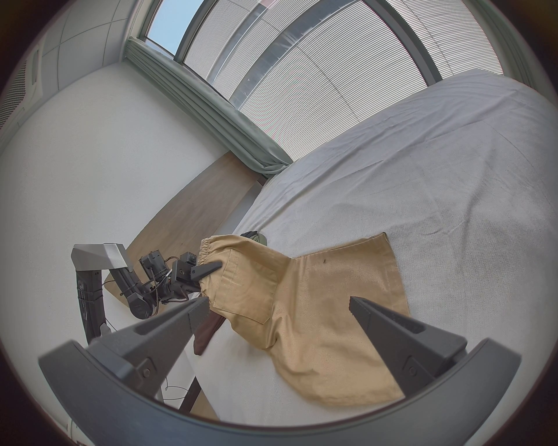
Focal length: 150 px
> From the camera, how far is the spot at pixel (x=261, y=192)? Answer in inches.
51
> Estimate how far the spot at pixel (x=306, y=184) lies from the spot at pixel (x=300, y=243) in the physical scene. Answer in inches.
14
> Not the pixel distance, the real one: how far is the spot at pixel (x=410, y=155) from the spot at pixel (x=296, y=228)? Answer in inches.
16
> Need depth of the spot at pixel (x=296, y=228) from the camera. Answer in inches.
20
